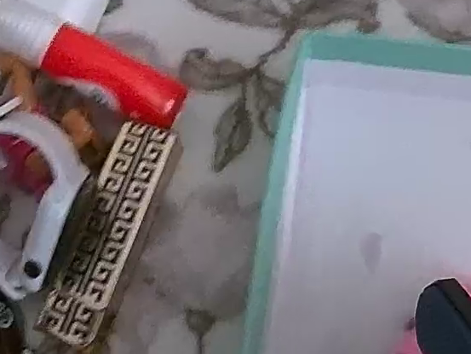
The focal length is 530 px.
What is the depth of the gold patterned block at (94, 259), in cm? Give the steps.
Actual size ≈ 8.1 cm
Opposite edges: (63, 343), (145, 122)
Apparent size = √((145 - 63)² + (343 - 122)²) = 236 px
Distance from the camera = focal length · actual size / apparent size = 530 · 8.1 / 236 = 18.2 cm
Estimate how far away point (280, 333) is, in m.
0.159
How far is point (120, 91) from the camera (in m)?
0.181
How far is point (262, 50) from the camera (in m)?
0.209
